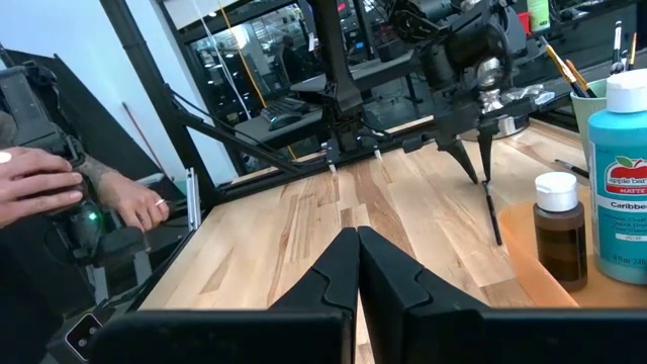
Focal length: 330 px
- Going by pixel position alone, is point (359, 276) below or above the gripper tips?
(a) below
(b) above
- (a)
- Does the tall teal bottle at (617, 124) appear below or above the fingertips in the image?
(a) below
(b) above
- (b)
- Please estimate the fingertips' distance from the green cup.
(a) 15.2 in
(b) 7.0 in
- (a)
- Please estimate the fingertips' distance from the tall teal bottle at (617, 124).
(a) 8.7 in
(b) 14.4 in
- (a)
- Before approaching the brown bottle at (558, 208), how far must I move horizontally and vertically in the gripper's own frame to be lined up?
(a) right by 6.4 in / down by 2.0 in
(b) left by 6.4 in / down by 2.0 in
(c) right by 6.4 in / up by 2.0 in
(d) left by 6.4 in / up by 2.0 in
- (a)
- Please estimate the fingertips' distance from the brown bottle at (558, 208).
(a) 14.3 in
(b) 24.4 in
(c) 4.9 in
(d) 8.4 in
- (d)
